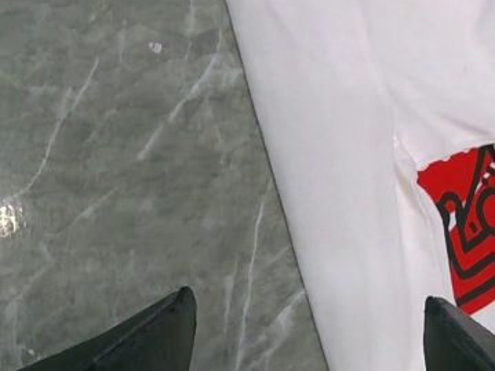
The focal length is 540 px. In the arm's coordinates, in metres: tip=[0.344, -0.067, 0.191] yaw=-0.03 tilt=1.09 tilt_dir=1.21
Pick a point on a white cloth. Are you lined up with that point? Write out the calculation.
White cloth: at (393, 28)
Where the gripper would land if lowered vertically: (152, 304)
Offset right in the image ≈ 0.158 m
Offset up in the image ≈ 0.202 m
Image right, in the arm's axes = (cos(yaw), sin(yaw)) = (cos(-0.03), sin(-0.03)) = (1.000, -0.030)
Image up, in the arm's axes = (-sin(yaw), cos(yaw)) = (0.030, 1.000)
Move = offset right × image right + offset up × image up = 0.158 × (1.000, -0.030) + 0.202 × (0.030, 1.000) = (0.164, 0.197) m
Target = tip + move = (0.344, -0.067) + (0.164, 0.197) = (0.508, 0.130) m
Distance to move = √(0.164² + 0.197²) = 0.256 m
Lined up (within 0.02 m)? 0.256 ≥ 0.02, so no
